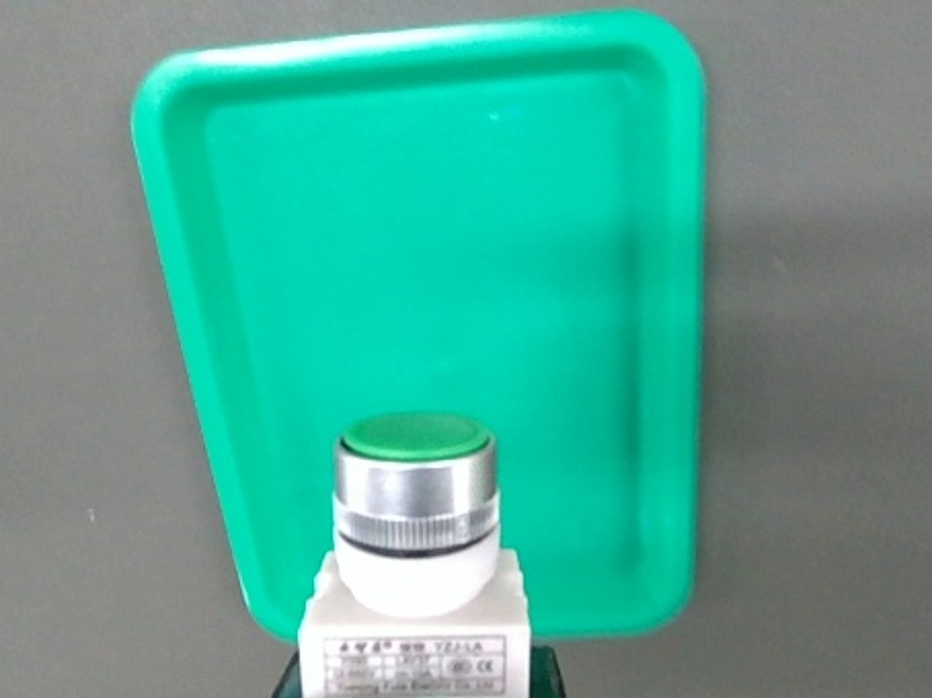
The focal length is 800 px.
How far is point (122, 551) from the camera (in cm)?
49.8
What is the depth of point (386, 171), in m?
0.396
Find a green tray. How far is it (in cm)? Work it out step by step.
Pixel: (425, 218)
Edge pixels: (187, 362), (699, 315)
Apparent size = sqrt((699 - 187)^2 + (362 - 315)^2) = 514 px
Physical size: about 26.2 cm
Depth = focal length * physical size / apparent size = 800 * 26.2 / 514 = 40.8 cm
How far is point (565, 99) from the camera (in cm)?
37.9
